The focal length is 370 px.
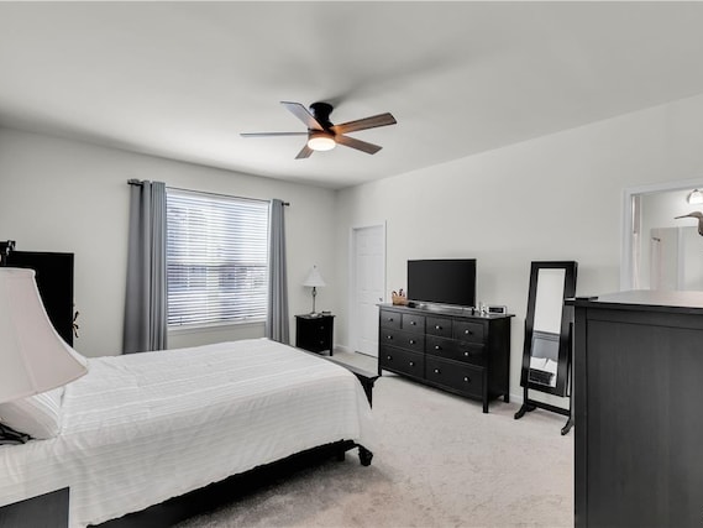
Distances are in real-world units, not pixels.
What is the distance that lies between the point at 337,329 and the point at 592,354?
5395mm

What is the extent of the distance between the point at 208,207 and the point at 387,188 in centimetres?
252

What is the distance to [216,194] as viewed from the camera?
4986 millimetres

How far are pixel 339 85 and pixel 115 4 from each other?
137 cm

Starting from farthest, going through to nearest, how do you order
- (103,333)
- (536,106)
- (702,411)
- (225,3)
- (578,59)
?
1. (103,333)
2. (536,106)
3. (578,59)
4. (225,3)
5. (702,411)

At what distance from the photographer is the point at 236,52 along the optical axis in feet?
7.52

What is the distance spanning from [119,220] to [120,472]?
3330mm

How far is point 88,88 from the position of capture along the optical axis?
2.75 m

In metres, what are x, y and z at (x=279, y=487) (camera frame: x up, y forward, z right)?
(-1.42, 2.34, -0.45)

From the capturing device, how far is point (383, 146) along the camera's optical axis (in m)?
4.02

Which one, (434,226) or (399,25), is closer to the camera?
(399,25)

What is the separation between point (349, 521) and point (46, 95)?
3.71m

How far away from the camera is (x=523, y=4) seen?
1.85 metres

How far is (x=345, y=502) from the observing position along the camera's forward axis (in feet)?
7.20

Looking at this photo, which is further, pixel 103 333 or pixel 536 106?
pixel 103 333

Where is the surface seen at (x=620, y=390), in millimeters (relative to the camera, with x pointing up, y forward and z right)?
(-346, 1010, 741)

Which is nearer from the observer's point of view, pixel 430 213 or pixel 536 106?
pixel 536 106

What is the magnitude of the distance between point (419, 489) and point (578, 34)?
2.87 m

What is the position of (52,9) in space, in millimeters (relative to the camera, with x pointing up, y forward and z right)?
(1318, 1916, -1547)

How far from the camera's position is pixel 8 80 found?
2.66m

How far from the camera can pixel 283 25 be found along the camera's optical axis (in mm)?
2035

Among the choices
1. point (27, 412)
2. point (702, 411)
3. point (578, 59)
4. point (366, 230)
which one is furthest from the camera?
point (366, 230)

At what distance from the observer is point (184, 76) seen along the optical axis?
8.41 ft
